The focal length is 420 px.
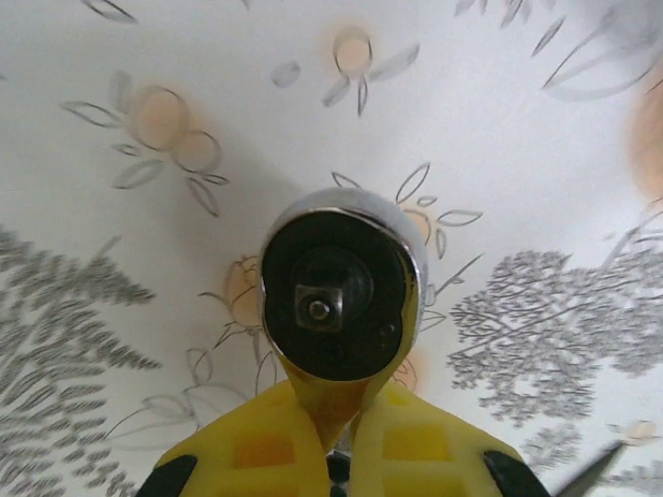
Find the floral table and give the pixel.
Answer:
[524, 156]

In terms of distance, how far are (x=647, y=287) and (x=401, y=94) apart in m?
0.086

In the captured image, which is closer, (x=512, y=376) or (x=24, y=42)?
(x=24, y=42)

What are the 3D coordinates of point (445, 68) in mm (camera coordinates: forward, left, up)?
(90, -25, 39)

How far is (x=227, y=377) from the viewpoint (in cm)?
10.9

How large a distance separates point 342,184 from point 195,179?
1.29 inches

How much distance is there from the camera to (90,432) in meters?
0.111

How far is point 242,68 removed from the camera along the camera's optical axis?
8.6 cm

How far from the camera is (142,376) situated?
10.7 cm

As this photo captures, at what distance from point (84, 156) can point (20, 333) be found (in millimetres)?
48

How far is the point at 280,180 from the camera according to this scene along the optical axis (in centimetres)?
9.4

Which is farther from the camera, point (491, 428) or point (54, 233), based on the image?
point (491, 428)

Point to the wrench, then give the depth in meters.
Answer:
(334, 290), 0.061 meters

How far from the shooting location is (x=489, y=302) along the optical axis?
0.358 feet

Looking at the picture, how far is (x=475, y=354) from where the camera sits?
0.114m

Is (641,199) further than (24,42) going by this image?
Yes

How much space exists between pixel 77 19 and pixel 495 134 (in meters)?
0.090

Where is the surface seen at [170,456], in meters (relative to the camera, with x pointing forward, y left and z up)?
(0.064, 0.025, -0.032)

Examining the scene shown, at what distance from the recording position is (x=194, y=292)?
0.332 ft
